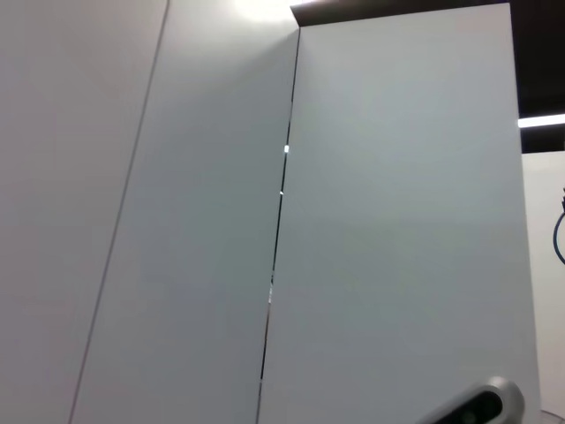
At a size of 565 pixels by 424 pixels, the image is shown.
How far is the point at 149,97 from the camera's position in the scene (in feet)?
2.084

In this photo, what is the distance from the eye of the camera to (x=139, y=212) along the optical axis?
605 mm

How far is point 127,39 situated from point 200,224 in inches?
9.95

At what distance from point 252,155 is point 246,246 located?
0.155m

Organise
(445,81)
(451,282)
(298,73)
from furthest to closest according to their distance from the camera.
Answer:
1. (298,73)
2. (445,81)
3. (451,282)

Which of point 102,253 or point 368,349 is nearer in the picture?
point 102,253

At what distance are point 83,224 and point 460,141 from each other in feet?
2.101

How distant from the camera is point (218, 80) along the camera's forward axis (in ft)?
2.634

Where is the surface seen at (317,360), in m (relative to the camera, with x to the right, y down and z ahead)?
(0.064, 0.229, 0.842)

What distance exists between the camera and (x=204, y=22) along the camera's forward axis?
0.766 metres

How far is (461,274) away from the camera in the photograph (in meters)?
0.819

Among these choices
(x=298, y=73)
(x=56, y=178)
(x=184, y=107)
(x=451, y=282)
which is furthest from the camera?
(x=298, y=73)

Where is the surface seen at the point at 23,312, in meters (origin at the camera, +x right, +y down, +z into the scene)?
(-0.210, 0.081, 0.450)

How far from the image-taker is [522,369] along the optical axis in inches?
29.13

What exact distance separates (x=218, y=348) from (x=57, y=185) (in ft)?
1.159

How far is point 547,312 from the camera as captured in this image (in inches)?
87.89

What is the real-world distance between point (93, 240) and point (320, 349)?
0.443m

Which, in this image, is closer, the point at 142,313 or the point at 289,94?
the point at 142,313

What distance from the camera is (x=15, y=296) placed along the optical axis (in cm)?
44.4

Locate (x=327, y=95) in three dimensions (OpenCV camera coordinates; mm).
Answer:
(99, -233, 1058)

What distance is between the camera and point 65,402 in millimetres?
487

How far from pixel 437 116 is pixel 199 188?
45.9 cm

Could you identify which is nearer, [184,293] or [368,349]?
[184,293]
